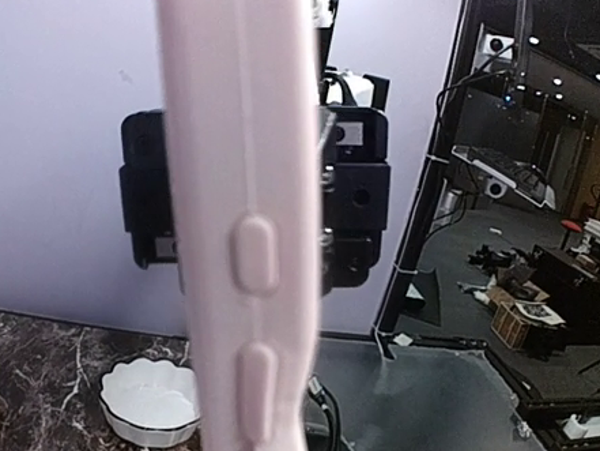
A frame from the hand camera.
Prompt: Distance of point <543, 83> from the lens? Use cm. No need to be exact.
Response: 445

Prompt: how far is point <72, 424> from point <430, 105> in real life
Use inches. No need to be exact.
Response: 28

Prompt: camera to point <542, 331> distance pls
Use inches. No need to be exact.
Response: 109

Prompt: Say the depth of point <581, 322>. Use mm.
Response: 3050

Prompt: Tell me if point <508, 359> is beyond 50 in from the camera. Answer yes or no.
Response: Yes.

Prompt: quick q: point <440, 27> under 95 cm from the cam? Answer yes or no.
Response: Yes.

